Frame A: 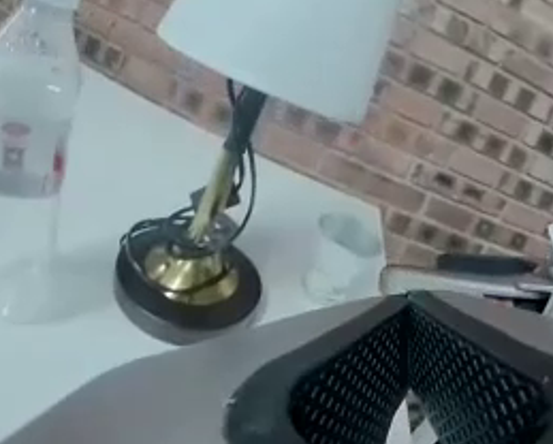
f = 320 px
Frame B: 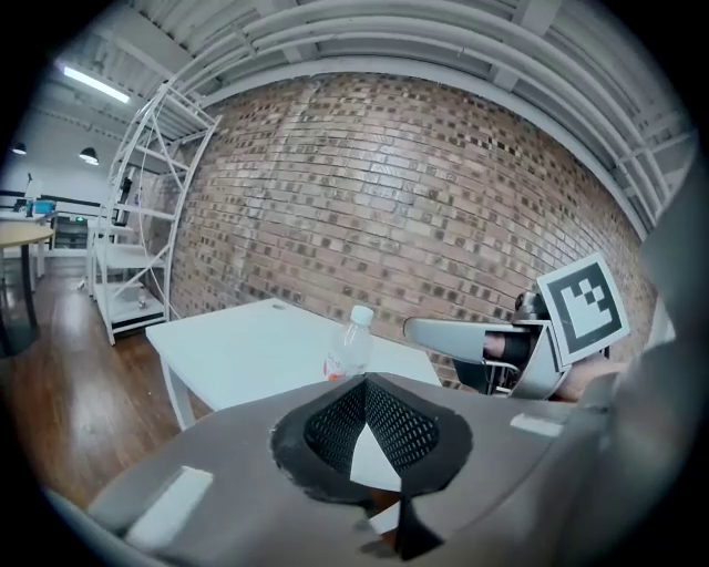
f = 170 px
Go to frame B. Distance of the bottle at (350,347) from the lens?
22.5 centimeters
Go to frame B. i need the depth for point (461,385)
69.7 centimeters
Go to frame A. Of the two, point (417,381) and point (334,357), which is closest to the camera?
point (334,357)
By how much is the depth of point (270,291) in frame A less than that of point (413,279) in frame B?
35.1 centimeters
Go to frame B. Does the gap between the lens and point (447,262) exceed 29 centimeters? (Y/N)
Y
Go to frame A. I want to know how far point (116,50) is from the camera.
66.8 centimeters
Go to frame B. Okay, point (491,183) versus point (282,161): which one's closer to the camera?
point (491,183)
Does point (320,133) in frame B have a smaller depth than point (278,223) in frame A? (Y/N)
N
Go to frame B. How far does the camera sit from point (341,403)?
7.4 centimeters
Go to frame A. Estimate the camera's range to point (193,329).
26.6 centimeters
